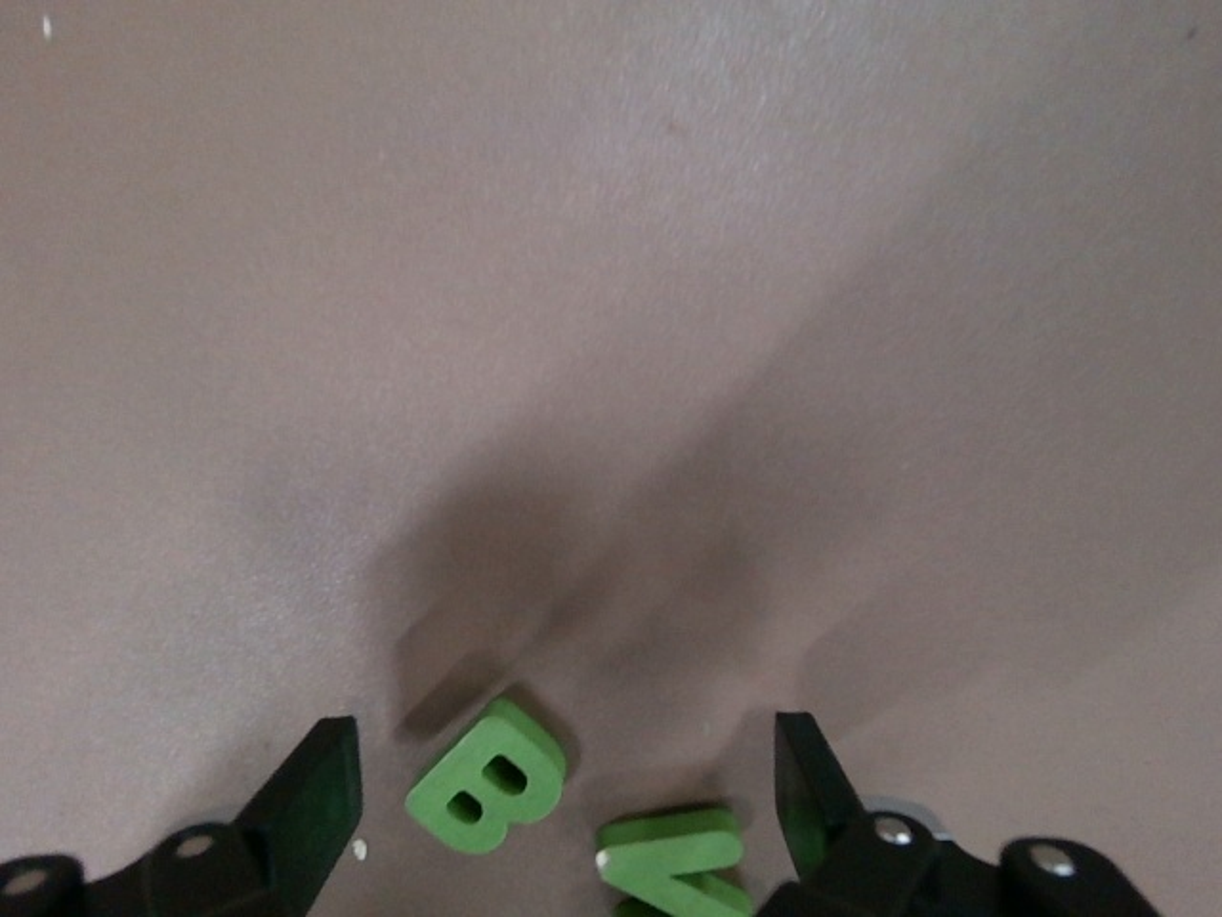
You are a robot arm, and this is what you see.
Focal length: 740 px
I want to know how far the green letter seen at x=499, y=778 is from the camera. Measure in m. The green letter seen at x=499, y=778 sits about 0.16 m away.
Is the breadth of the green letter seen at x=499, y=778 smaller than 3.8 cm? Yes
